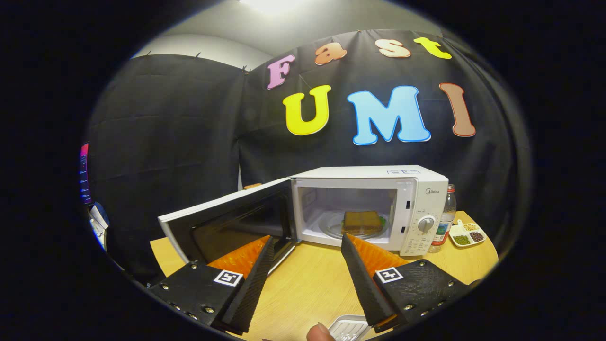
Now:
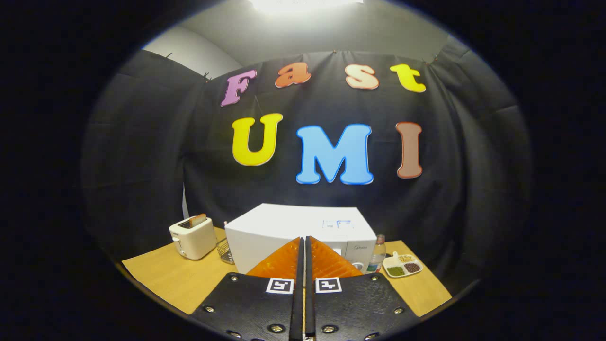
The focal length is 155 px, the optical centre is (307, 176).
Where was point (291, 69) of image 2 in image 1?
[326, 49]
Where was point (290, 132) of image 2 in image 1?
[340, 101]
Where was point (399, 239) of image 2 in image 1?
[462, 209]
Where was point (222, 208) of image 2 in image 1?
hidden
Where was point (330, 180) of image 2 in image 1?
[388, 139]
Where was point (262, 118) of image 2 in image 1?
[310, 91]
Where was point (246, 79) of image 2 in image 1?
[286, 63]
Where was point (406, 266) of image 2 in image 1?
[471, 235]
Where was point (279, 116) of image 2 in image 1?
[327, 87]
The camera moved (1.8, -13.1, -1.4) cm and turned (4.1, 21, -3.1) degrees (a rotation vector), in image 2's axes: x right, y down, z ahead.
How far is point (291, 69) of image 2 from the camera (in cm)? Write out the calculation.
In image 1: (326, 49)
Lens distortion: too large to triangulate
Depth by eye ≈ 74.1 cm
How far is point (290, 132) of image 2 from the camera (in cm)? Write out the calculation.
In image 1: (340, 101)
Lens distortion: too large to triangulate
Depth by eye ≈ 71.4 cm
